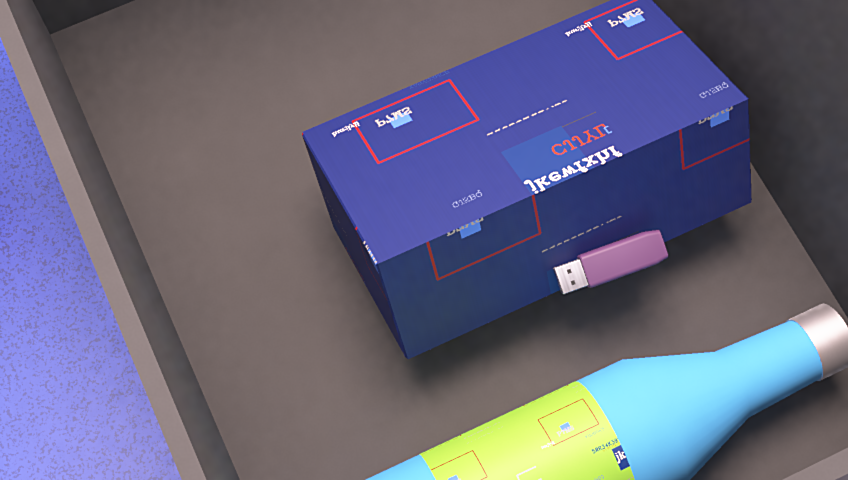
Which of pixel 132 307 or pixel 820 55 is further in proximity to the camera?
pixel 820 55

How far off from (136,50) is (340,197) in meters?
0.182

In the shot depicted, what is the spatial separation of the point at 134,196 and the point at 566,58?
0.729ft

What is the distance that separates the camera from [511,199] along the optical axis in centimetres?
59.4

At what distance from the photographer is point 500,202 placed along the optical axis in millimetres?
594

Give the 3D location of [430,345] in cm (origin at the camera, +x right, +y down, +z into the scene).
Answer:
(0.3, 4.6, 62.9)

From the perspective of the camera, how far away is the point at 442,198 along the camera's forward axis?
60.3 centimetres

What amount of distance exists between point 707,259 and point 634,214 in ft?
0.241

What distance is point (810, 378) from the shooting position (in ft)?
2.042

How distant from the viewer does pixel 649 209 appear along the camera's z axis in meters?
0.629

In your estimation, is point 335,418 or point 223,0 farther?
point 223,0

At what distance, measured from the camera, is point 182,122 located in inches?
28.26

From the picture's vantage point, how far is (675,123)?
0.607m

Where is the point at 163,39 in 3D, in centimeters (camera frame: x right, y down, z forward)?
(-13.4, -10.3, 73.6)

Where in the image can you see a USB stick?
[611,261]

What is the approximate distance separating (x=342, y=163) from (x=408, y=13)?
0.140 metres

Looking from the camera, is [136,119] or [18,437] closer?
[18,437]

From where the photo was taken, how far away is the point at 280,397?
2.172ft
